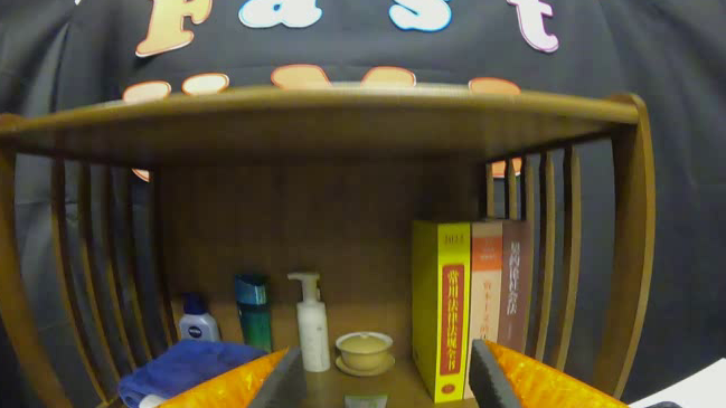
Input: Pixel (x=237, y=138) and pixel (x=596, y=47): which one is nearer to the camera?
Output: pixel (x=237, y=138)
Input: Pixel (x=378, y=198) and pixel (x=484, y=79): which one is nearer to the camera?
Output: pixel (x=378, y=198)
Input: Pixel (x=218, y=228) and pixel (x=510, y=243): which one is nearer to the camera?
Output: pixel (x=510, y=243)
Input: Does pixel (x=263, y=322) lie beyond 30 cm of the camera?
Output: yes
Input: Could you tell me how far apart pixel (x=378, y=198) and pixel (x=596, y=47) really are, in cm?
Output: 115.0 cm
